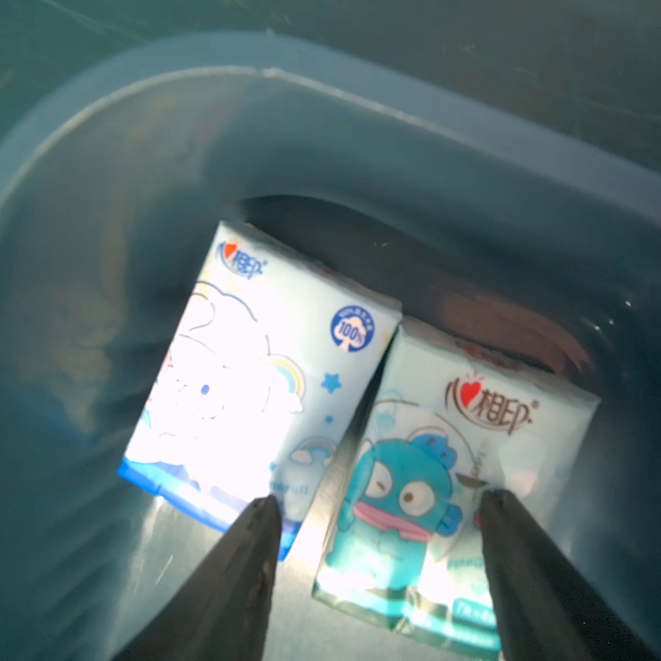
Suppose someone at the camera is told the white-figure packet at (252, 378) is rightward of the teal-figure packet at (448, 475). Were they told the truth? no
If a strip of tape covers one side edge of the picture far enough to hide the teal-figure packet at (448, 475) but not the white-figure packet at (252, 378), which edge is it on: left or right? right
